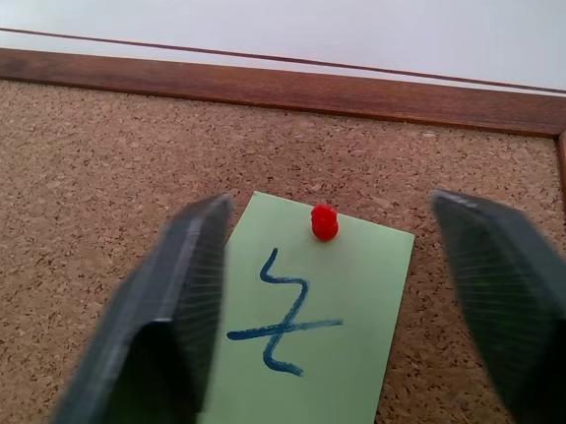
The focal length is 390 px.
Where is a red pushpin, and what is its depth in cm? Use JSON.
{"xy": [323, 221], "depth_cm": 11.0}
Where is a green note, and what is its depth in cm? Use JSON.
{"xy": [308, 331], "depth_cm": 10.0}
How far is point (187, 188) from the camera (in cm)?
12.8
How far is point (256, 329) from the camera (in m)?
0.10
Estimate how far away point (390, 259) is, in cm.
10.8
